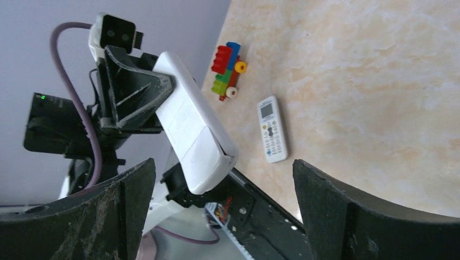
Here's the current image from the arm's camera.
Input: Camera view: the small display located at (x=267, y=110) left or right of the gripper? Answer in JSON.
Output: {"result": "right"}
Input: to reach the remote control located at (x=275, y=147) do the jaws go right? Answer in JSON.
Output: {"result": true}
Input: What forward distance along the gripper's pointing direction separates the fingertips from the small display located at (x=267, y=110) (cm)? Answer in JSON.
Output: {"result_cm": 26}
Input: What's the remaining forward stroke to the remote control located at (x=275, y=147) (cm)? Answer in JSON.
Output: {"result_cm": 18}
